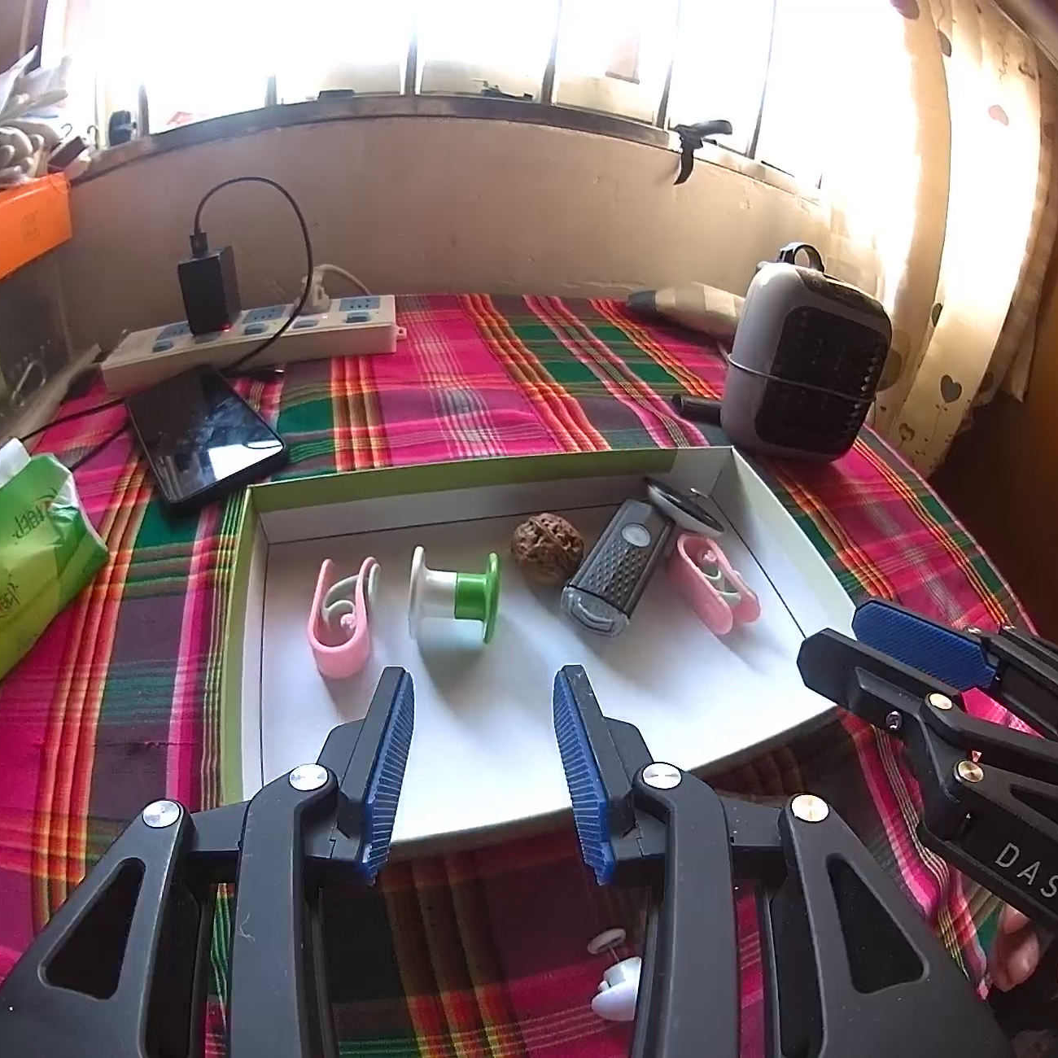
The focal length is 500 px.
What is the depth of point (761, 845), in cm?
6.1
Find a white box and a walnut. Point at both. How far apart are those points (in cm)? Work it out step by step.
White box: pixel (767, 496), depth ≈ 22.0 cm
Walnut: pixel (547, 547), depth ≈ 20.0 cm
Offset in the image plane ≈ 11.8 cm
Depth offset = 22.0 − 20.0 = 2.0 cm
Straight-line distance = √(offset in the image plane² + depth offset²) = √(11.8² + 2.0²) = 12.0 cm
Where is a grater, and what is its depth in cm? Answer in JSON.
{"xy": [616, 575], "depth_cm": 19.0}
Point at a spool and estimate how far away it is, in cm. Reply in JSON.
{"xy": [454, 603], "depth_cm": 17.8}
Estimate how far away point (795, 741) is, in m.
0.165
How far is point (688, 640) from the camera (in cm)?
19.9
